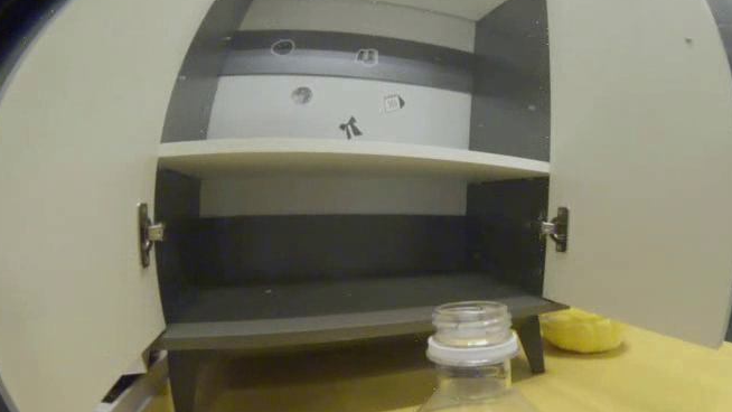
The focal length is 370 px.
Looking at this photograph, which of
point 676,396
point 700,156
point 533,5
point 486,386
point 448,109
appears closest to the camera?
point 486,386

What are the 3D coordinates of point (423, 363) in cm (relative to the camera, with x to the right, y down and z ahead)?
(7.8, 26.7, 48.4)

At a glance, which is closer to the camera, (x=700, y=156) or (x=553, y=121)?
(x=700, y=156)

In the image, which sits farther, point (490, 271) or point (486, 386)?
point (490, 271)

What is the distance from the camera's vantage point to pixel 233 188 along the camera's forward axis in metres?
0.592

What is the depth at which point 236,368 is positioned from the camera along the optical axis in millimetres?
480

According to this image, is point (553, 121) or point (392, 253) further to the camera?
point (392, 253)

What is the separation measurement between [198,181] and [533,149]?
0.535 meters

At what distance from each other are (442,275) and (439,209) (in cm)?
14.2

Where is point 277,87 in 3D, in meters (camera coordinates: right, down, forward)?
(-0.177, -0.251, 0.626)

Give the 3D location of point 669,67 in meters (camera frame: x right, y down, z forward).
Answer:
(0.289, -0.188, 0.247)

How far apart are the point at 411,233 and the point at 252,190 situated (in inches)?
11.79

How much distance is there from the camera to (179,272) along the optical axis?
439 mm

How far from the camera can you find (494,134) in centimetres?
60.9

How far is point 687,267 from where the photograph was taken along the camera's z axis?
223 millimetres

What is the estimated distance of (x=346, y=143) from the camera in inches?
14.55

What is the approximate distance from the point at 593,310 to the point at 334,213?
0.448m

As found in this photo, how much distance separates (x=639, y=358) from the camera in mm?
401

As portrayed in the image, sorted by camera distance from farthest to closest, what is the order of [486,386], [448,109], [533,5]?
[448,109]
[533,5]
[486,386]

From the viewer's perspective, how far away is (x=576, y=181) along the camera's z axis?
0.383 metres

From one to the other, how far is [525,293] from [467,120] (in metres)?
0.429

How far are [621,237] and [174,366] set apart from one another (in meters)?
0.518

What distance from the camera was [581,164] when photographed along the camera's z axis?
1.241 feet
